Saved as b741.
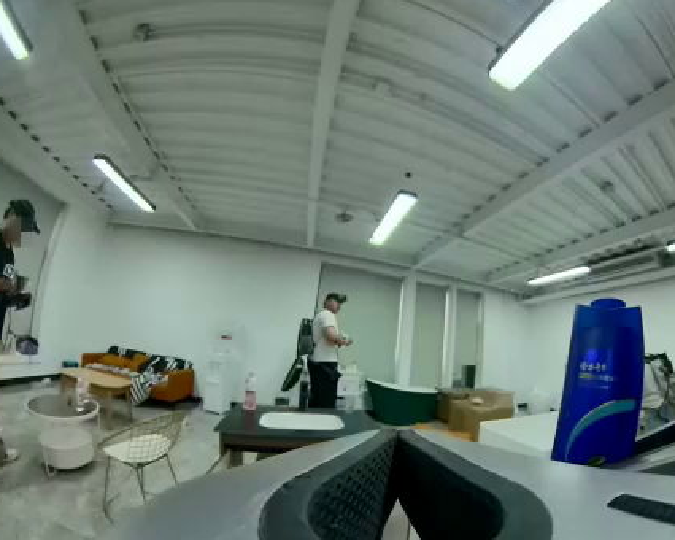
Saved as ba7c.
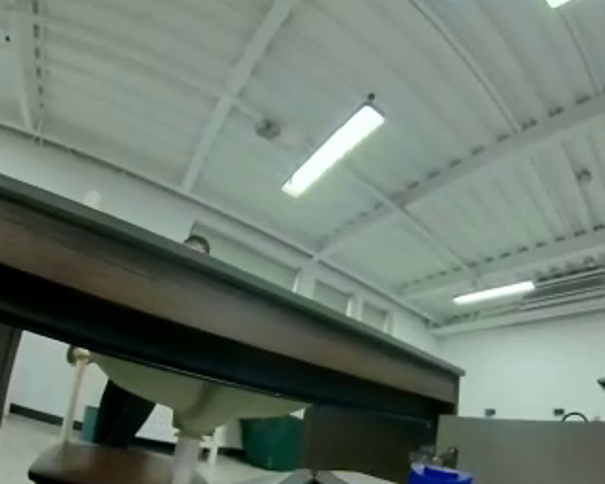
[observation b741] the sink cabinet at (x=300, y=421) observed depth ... 4 ft
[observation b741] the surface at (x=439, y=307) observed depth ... 14 ft
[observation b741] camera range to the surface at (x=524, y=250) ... 10 ft
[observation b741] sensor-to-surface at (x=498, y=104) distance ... 4 ft
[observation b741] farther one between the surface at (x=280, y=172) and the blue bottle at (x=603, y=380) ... The surface at (x=280, y=172)
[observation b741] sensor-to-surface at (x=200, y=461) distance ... 5 ft
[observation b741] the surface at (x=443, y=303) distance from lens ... 14 ft
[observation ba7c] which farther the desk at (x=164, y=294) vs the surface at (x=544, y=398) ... The surface at (x=544, y=398)
